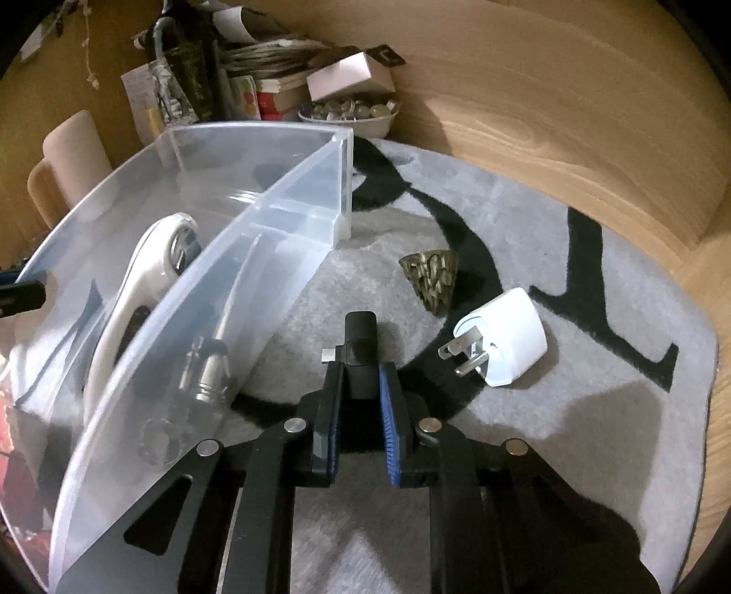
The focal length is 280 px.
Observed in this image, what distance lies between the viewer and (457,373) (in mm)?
121

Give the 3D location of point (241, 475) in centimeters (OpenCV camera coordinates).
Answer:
(-3.2, 4.7, 6.3)

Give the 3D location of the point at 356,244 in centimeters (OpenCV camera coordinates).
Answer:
(-0.1, -3.9, 18.2)

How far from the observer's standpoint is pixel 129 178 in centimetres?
14.3

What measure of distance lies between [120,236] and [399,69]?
1.072ft

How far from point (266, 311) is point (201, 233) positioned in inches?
4.45

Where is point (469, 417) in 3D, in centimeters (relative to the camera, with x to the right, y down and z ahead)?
(5.3, 5.4, 11.8)

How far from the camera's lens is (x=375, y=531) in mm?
89

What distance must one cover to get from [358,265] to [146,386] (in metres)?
0.133

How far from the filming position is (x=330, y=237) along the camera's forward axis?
175 millimetres

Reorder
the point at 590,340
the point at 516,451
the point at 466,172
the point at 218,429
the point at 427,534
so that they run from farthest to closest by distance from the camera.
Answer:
the point at 466,172, the point at 590,340, the point at 218,429, the point at 427,534, the point at 516,451

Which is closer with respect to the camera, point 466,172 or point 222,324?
point 222,324

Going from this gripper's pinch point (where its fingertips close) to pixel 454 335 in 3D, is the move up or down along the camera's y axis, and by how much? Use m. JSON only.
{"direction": "up", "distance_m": 0.020}

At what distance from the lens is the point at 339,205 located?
6.36 inches

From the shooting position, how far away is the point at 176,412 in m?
0.085

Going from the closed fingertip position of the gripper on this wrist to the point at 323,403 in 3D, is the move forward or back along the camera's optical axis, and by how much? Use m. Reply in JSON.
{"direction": "back", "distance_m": 0.038}

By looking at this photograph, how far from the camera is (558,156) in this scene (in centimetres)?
22.1

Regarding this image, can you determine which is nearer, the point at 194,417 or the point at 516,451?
the point at 516,451

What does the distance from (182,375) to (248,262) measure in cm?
4.9

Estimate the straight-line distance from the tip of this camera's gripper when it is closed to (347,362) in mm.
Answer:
14

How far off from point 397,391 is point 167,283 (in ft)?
0.425

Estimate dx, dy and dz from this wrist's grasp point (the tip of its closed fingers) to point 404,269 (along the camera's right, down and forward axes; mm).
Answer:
(24, -55, 23)

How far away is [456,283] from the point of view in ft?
0.537

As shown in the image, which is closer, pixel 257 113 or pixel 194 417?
pixel 194 417

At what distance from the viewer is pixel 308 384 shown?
129 millimetres

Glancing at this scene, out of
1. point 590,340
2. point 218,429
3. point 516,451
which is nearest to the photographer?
point 516,451

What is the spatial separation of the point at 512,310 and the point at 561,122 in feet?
0.828
